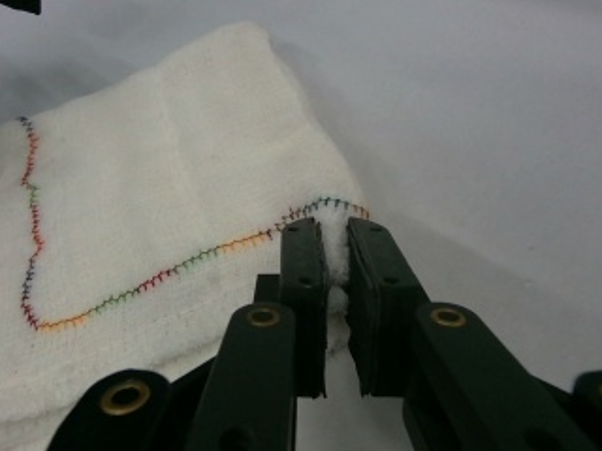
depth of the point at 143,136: 0.154m.
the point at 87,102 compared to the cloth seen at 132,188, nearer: The cloth seen at 132,188.
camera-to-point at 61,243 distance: 0.134m.
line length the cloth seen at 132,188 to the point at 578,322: 0.134m.
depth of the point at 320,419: 0.102m.
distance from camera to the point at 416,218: 0.123m.
